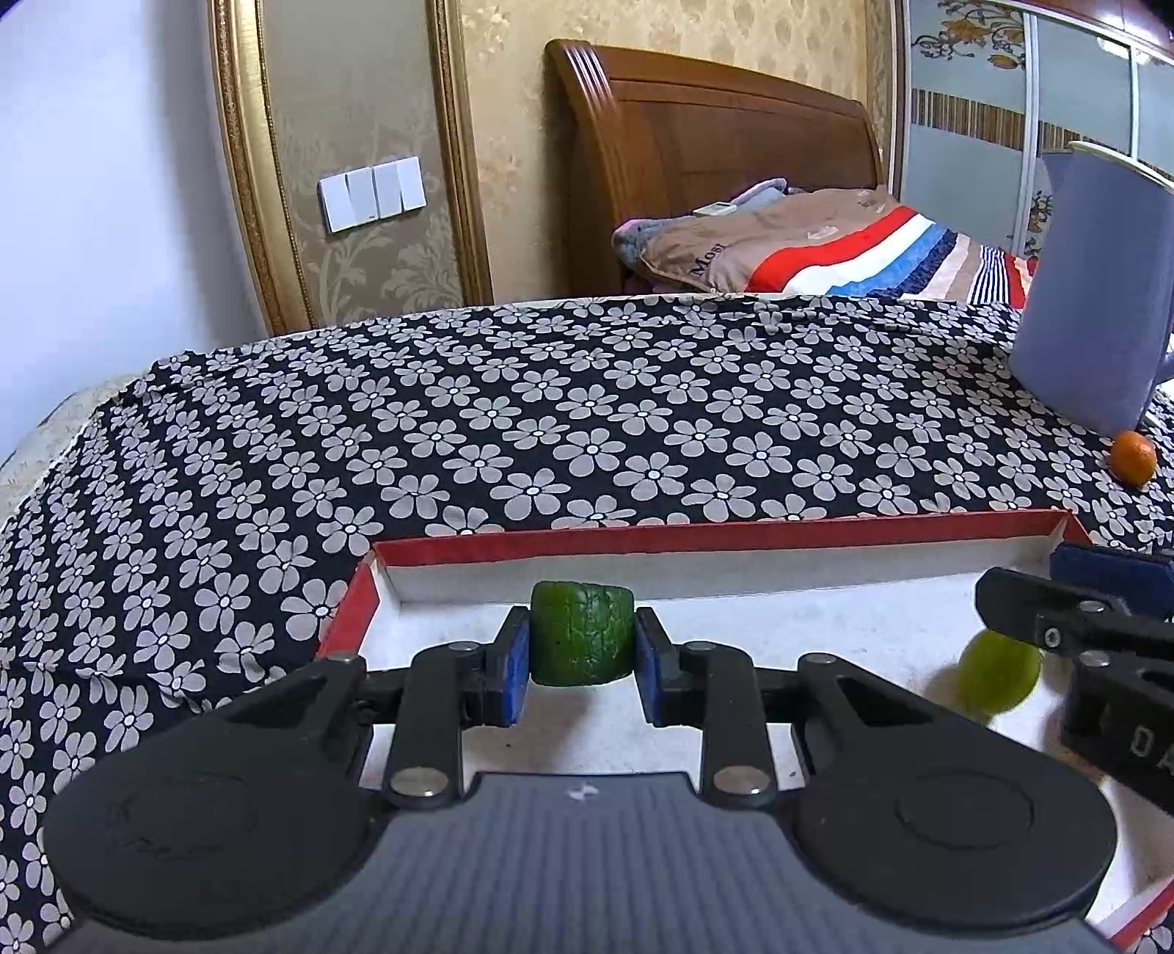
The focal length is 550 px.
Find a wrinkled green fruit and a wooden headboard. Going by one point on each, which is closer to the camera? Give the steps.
Wrinkled green fruit: at (580, 624), depth ≈ 14.0 cm
Wooden headboard: at (670, 133), depth ≈ 103.6 cm
Compare the depths: 14.0 < 103.6
Closer to the camera: wrinkled green fruit
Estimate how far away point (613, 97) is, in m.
0.913
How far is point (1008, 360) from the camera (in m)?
0.385
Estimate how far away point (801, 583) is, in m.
0.208
